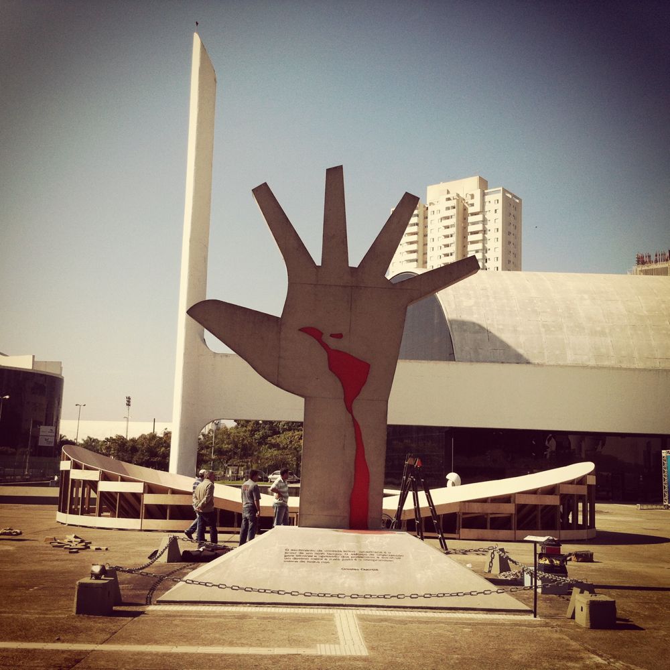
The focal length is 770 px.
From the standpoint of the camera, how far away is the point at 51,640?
25.0 feet

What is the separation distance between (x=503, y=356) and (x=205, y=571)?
100 ft

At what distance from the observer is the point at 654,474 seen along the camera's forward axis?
39.6 m

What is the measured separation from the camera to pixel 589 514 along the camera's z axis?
20719 millimetres

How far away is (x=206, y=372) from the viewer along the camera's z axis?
35.8 meters

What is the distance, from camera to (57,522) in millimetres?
19984

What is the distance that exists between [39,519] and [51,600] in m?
12.6

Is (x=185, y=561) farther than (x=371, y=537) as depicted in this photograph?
Yes

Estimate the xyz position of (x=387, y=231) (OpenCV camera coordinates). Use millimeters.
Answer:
(864, -1700, 12641)

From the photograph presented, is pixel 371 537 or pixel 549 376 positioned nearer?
pixel 371 537

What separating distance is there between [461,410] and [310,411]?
26176mm

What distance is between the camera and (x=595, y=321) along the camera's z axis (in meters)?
40.6

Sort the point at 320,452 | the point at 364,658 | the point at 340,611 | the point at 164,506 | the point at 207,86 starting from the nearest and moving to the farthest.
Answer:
the point at 364,658 → the point at 340,611 → the point at 320,452 → the point at 164,506 → the point at 207,86

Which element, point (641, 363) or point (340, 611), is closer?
point (340, 611)

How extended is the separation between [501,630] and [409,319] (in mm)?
35400

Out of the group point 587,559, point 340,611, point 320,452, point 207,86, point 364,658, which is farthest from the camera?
point 207,86

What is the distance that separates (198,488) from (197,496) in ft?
0.48

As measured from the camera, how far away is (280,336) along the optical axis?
12.2 metres

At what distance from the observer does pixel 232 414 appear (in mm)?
35750

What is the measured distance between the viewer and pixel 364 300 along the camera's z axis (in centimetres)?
1235

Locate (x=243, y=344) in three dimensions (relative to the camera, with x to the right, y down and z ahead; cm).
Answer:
(-144, 15, 1211)

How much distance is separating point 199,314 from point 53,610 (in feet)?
15.9

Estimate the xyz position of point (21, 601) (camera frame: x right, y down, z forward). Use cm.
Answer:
(-391, 332, 959)
